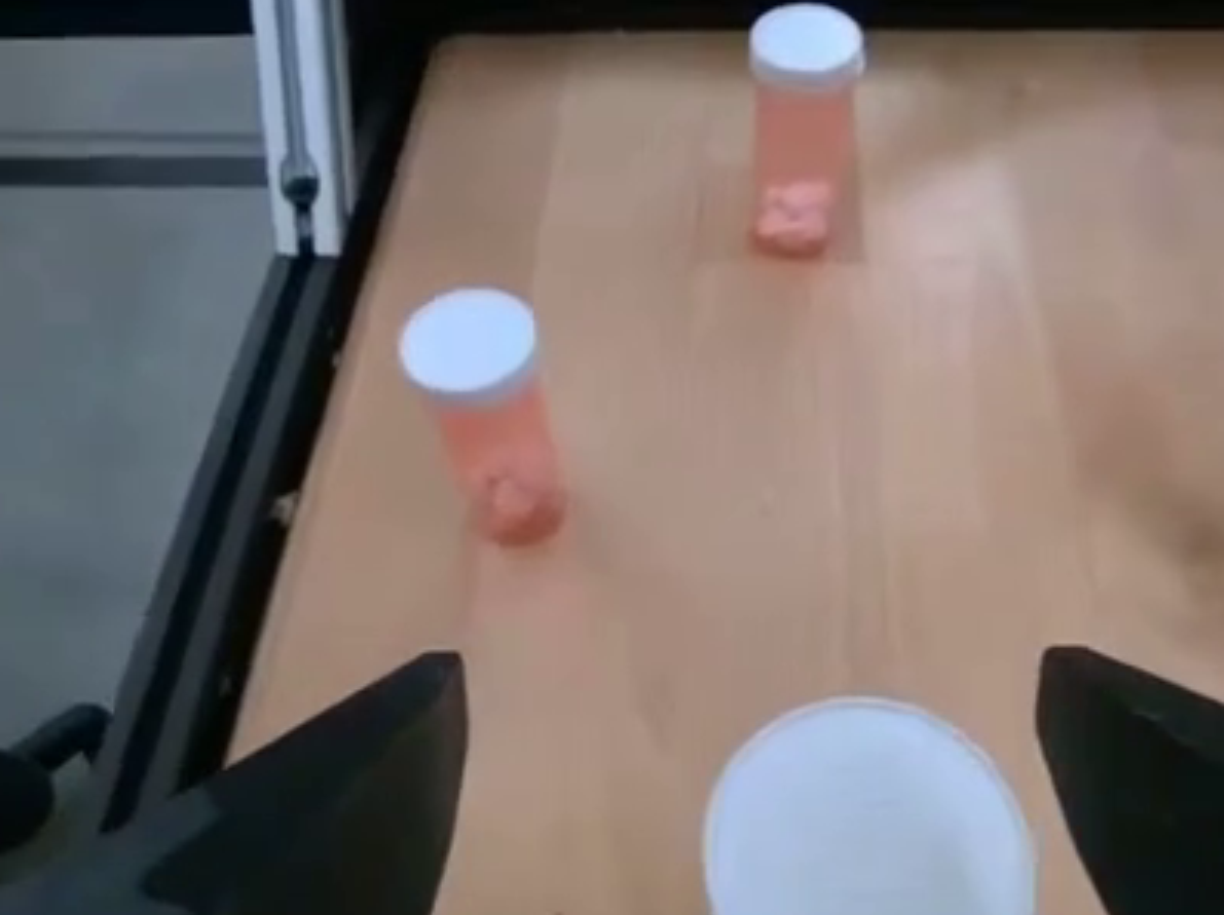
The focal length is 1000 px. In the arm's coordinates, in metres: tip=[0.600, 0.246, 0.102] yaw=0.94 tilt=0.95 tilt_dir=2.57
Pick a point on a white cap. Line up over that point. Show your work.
White cap: pixel (809, 41)
Spot straight below the gripper: (784, 807)
Gap right in the image ≈ 0.017 m
Gap up in the image ≈ 0.189 m
Image right, in the arm's axes = (cos(yaw), sin(yaw)) = (cos(0.94), sin(0.94)) = (0.590, 0.808)
Image up, in the arm's axes = (-sin(yaw), cos(yaw)) = (-0.808, 0.590)
Move = gap right × image right + gap up × image up = 0.017 × (0.590, 0.808) + 0.189 × (-0.808, 0.590) = (-0.143, 0.125) m
New position = tip + move = (0.600, 0.246) + (-0.143, 0.125) = (0.457, 0.371) m
Distance to move = √((-0.143)² + 0.125²) = 0.190 m
Lined up before moving (within 0.02 m)? 0.190 ≥ 0.02, so no
